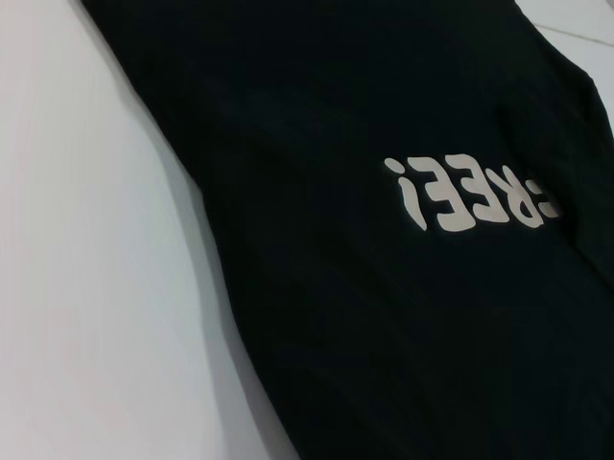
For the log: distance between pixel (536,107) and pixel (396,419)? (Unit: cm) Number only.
34.4
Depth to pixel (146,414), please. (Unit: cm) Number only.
19.4
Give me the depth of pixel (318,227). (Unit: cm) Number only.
27.7
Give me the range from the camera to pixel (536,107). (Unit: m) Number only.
0.488
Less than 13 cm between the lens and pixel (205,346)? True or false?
False.
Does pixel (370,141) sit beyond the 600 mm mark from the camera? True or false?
False.
